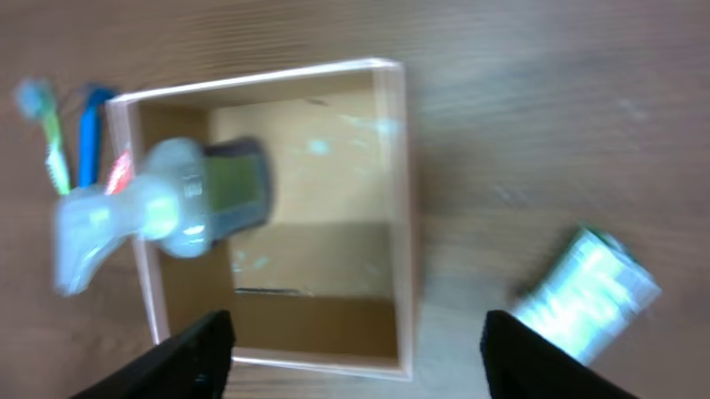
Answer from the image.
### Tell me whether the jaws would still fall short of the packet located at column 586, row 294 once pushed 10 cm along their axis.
yep

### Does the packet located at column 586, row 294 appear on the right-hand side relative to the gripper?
yep

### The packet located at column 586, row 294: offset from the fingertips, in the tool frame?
16.8 cm to the right, 9.9 cm down and 13.5 cm forward

